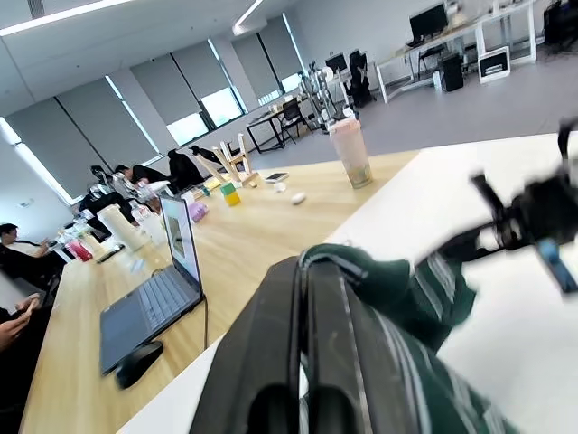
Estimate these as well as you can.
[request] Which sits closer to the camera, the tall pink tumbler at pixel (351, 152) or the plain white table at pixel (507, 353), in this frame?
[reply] the plain white table
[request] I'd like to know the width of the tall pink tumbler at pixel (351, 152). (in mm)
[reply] About 72 mm.
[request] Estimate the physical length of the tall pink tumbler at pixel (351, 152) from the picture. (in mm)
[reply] I'd put the tall pink tumbler at pixel (351, 152) at 181 mm.
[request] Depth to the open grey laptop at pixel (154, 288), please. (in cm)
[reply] It's about 74.1 cm away.
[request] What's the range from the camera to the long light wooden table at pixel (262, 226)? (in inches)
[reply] 31.8 in or so.
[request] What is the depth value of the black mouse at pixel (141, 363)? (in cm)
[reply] Around 50.9 cm.
